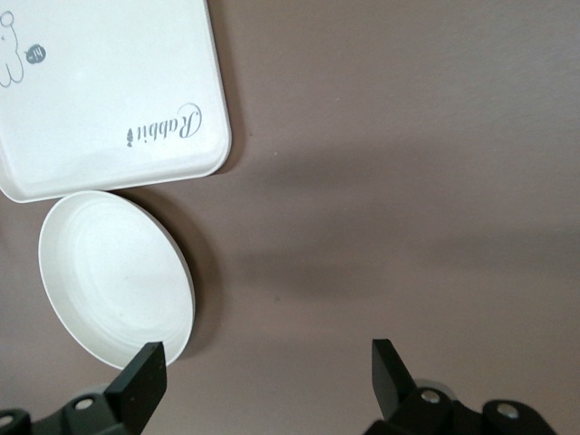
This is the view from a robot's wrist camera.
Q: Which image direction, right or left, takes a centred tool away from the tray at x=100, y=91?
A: right
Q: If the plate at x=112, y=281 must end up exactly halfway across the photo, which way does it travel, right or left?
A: right
